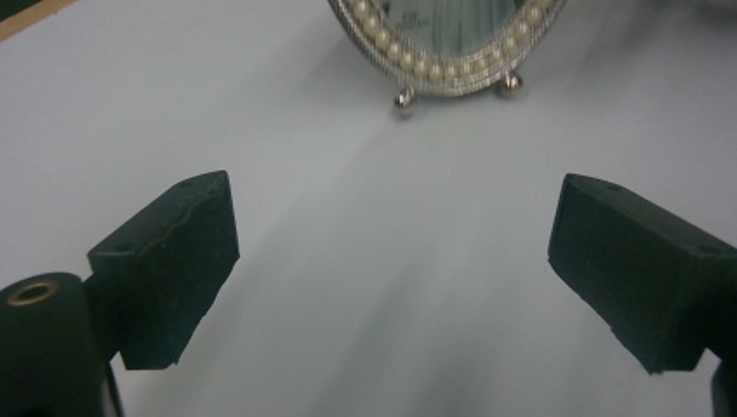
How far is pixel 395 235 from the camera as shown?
0.523 ft

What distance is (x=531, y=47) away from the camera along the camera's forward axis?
7.55 inches

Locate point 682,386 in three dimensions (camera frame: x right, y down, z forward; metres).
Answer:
(0.099, 0.056, 0.118)

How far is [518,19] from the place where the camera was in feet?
0.615

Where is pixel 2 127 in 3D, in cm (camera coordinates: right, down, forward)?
(-22.2, -4.9, 22.8)

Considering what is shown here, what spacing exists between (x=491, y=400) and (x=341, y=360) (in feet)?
0.167

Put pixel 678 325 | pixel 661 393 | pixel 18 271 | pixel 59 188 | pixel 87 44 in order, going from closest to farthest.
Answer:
pixel 678 325 → pixel 661 393 → pixel 18 271 → pixel 59 188 → pixel 87 44

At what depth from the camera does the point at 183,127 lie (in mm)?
212

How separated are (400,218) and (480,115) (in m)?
0.076

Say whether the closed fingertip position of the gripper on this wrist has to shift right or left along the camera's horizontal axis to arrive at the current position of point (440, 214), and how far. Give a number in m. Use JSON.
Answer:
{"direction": "right", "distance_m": 0.026}

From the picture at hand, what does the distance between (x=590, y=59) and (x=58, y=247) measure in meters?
0.292

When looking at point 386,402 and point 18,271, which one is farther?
point 18,271

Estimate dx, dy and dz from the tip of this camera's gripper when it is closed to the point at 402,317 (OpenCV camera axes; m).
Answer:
(0.008, 0.045, 0.032)

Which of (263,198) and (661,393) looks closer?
(661,393)

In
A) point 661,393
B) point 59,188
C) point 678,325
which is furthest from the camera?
point 59,188

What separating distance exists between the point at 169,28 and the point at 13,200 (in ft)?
0.530

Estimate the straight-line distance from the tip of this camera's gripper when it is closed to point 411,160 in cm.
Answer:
7.9

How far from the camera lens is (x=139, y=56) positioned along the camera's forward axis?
26.2cm

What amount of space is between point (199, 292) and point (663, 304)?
3.46 inches

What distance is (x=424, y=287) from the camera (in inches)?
5.71

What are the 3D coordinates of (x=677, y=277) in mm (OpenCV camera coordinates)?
(51, 11, 62)

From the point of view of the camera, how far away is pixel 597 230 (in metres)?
0.078

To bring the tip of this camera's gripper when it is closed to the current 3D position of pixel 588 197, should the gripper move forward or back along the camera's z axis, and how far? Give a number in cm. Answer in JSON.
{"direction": "back", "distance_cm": 2.8}

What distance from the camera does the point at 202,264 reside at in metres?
0.080

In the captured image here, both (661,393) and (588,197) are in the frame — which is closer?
(588,197)

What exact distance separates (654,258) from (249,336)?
0.126m

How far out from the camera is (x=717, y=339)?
0.201 ft
